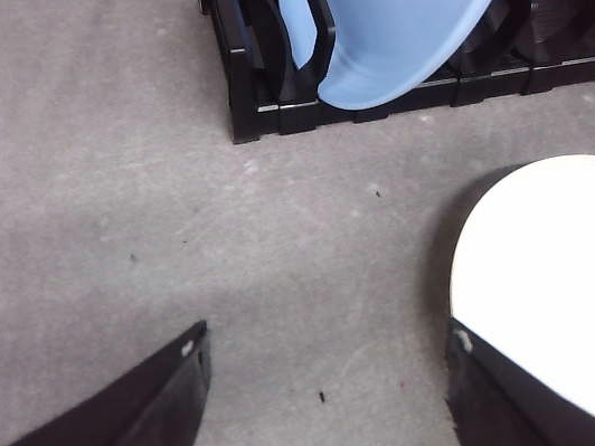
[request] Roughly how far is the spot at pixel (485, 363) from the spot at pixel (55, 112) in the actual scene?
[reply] 11.8 in
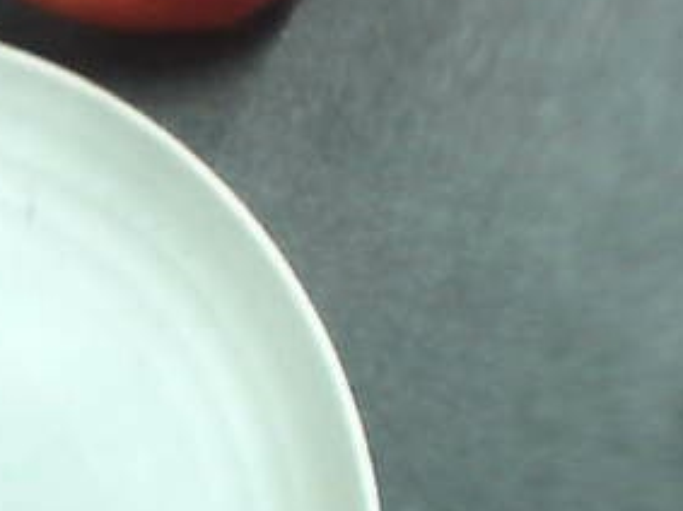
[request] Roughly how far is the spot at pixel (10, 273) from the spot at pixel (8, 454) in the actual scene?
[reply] 1.4 in
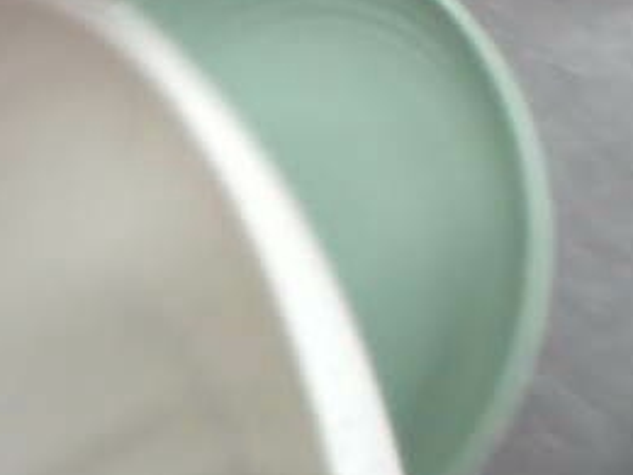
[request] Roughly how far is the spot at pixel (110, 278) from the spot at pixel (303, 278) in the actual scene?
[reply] 2.5 in
